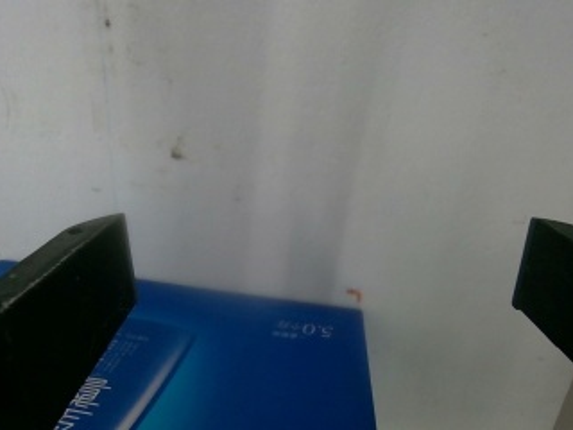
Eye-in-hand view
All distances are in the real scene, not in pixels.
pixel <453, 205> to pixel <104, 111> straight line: 8 inches.
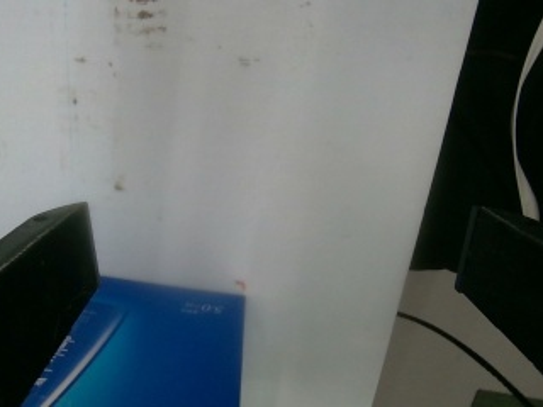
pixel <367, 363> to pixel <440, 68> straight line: 11 inches.
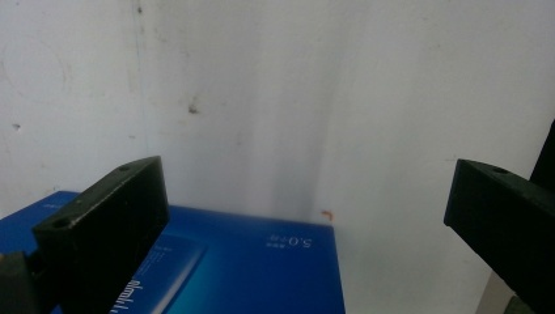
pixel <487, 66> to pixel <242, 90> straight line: 7 inches.
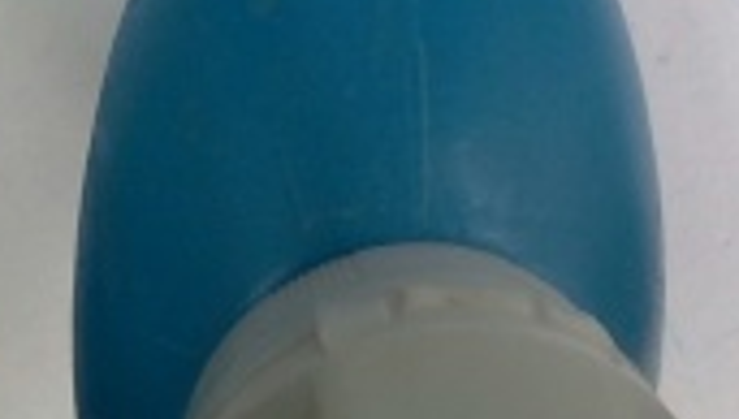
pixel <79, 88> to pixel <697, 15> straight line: 6 inches.
